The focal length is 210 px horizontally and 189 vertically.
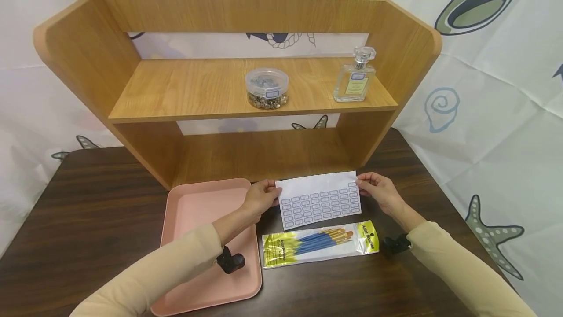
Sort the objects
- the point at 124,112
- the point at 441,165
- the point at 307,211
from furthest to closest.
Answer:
the point at 441,165
the point at 307,211
the point at 124,112

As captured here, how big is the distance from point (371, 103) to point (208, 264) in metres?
0.394

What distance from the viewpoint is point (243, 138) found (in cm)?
63.5

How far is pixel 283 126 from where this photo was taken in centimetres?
66.9

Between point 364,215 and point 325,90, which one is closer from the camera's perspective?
point 325,90

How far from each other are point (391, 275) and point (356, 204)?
170 millimetres

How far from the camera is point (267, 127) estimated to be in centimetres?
65.5

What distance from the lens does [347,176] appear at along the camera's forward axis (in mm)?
509

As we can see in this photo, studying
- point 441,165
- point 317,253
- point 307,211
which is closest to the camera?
point 317,253

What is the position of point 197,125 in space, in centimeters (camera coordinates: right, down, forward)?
(-26.2, -10.8, 60.9)

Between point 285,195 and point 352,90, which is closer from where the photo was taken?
point 352,90

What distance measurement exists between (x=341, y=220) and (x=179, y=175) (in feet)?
1.408

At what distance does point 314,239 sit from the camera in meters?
0.466

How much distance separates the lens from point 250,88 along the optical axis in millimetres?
337

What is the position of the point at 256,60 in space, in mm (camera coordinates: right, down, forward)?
(-68, -235, 456)

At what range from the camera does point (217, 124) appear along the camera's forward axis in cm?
61.4

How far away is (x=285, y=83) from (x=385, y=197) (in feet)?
1.051

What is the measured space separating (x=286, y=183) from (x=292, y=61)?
11.73 inches

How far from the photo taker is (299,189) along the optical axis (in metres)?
0.485

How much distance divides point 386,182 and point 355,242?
0.535 feet

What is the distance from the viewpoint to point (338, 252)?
0.451 metres

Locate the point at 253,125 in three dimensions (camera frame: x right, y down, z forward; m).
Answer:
(-0.105, -0.111, 0.639)

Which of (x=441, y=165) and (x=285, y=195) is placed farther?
(x=441, y=165)
